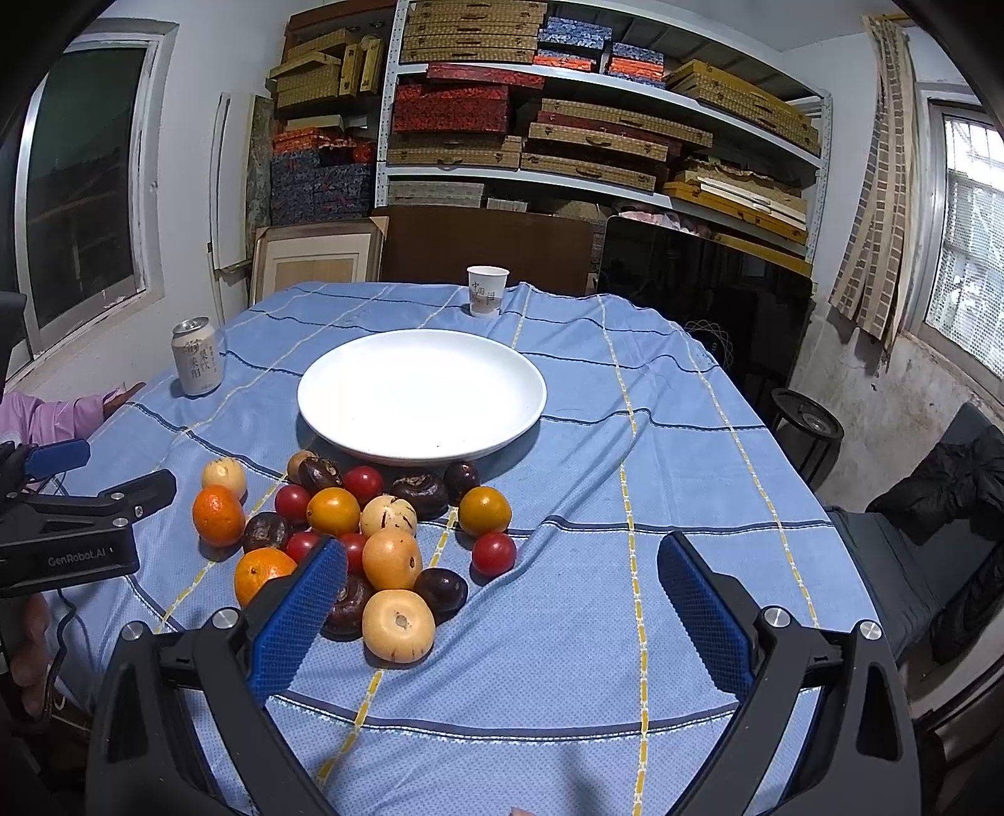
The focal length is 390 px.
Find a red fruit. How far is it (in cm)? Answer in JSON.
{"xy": [493, 556], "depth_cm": 23.9}
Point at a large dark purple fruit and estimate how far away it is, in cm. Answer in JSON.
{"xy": [440, 587], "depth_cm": 20.7}
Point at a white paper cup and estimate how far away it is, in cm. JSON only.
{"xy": [486, 282], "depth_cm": 62.5}
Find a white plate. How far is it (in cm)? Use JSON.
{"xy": [413, 395], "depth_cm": 41.6}
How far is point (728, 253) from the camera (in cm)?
122.0
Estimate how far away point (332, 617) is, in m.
0.186
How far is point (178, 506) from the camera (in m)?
0.243
